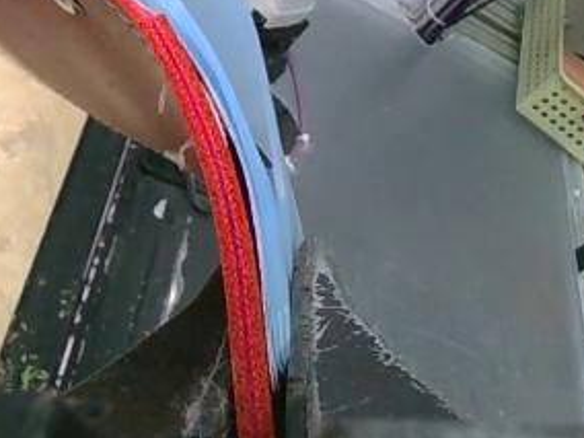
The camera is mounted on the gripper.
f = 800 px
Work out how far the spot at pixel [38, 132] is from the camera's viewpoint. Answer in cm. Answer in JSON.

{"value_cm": 62.0}

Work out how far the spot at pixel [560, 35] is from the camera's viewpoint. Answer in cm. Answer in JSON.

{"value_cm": 95.4}

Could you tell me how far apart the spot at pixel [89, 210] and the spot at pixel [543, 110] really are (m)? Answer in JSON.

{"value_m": 0.581}

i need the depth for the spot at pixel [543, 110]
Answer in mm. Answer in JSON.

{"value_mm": 950}

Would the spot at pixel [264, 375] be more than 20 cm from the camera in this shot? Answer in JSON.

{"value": false}

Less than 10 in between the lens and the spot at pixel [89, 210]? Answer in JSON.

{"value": false}

